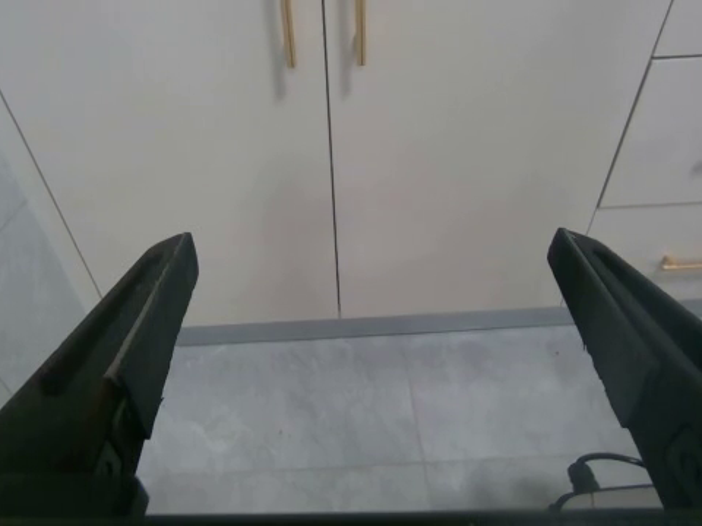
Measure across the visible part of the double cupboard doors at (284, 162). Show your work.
Actual size ≈ 81.1 cm
Endpoints: (37, 162), (610, 162)
Apparent size = 610 - 37 = 573 px
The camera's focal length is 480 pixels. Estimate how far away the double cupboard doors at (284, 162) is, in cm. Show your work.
Depth = focal length · actual size / apparent size = 480 · 81.1 / 573 = 67.9 cm
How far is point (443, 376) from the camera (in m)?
0.924
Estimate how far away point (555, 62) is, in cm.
59.3
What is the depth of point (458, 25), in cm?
55.8
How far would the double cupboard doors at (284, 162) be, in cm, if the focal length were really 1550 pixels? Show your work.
Depth = focal length · actual size / apparent size = 1550 · 81.1 / 573 = 219.4 cm
